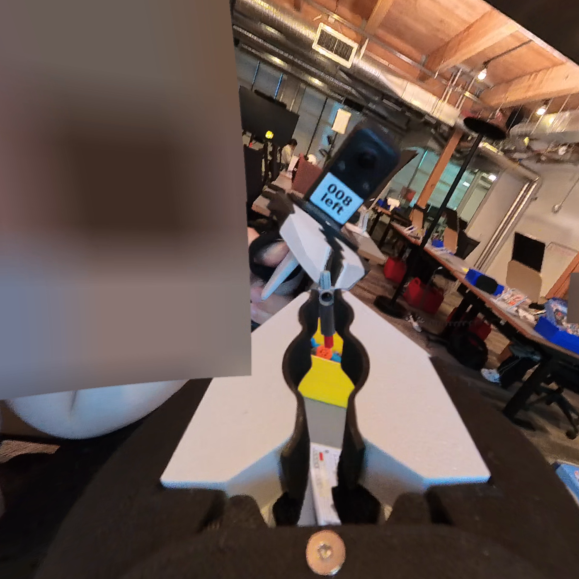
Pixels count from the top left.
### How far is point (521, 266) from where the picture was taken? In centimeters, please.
227.6

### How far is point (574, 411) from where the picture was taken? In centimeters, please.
257.1

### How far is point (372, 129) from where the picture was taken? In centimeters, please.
26.5

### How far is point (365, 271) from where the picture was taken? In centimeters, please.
22.3

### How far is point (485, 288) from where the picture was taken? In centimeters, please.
265.3

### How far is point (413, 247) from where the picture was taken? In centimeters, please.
432.4

